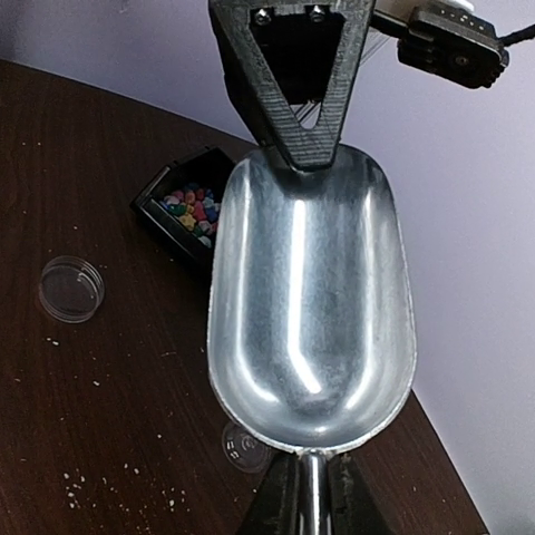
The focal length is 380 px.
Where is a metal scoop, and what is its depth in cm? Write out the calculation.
Position in the image: (314, 356)
Edge pixels: (209, 346), (415, 335)
Apparent size = √((415 − 209)² + (346 − 335)²) = 206 px
True size ≈ 6.0 cm
Distance from the camera = focal length × true size ÷ apparent size = 380 × 6.0 ÷ 206 = 11.1 cm
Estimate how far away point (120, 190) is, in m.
0.444
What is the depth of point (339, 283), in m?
0.129
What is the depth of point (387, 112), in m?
0.771
